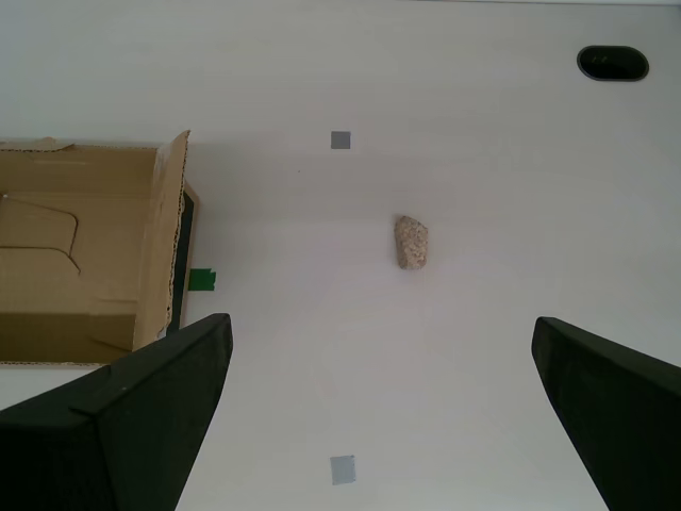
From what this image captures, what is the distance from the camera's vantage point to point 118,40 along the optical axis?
56.2 centimetres

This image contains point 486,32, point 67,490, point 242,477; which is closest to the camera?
point 67,490

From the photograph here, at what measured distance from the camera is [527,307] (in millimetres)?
470

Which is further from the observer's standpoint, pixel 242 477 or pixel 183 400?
pixel 242 477

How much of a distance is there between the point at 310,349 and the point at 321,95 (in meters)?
0.33

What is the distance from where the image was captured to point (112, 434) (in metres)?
0.06

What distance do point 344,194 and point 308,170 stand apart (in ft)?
0.18

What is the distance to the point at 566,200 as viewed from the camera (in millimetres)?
511

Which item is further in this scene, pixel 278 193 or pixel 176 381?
pixel 278 193

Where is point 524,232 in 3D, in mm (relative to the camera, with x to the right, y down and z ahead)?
(212, -29, 497)

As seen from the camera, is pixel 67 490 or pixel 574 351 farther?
pixel 574 351

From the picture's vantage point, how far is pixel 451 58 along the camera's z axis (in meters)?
0.57

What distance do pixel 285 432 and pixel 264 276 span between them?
17.0 centimetres

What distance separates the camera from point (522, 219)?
50.2 centimetres

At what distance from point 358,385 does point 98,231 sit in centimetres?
34.5

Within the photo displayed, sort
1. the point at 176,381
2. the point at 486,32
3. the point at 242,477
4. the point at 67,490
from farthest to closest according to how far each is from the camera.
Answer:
the point at 486,32 → the point at 242,477 → the point at 176,381 → the point at 67,490

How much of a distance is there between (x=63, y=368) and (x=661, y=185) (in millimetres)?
732

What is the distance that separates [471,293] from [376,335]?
12.1 cm

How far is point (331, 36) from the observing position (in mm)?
574

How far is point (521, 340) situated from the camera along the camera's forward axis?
1.506ft

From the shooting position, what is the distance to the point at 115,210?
0.48 m

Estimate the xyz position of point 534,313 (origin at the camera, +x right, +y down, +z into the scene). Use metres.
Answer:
(0.212, 0.064, 0.468)

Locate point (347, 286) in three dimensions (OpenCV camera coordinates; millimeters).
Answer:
(-1, 34, 472)
